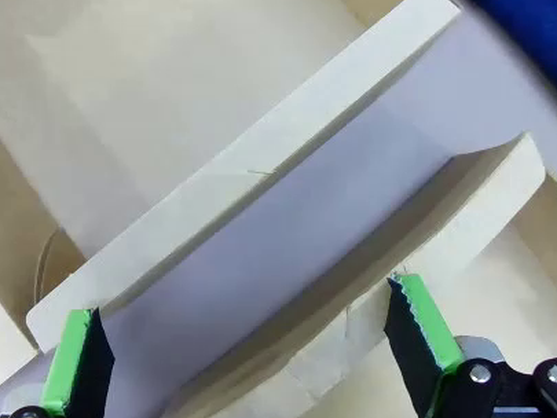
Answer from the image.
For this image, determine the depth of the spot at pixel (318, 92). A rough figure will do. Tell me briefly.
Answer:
Looks like 6 in.
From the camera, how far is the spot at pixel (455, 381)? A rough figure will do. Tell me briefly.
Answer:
4 in or so.
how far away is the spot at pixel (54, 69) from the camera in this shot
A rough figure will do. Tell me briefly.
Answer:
Around 9 in.
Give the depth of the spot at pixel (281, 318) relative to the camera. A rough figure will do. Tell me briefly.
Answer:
Approximately 9 in.
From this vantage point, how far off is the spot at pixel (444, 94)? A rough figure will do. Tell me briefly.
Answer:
9 in.
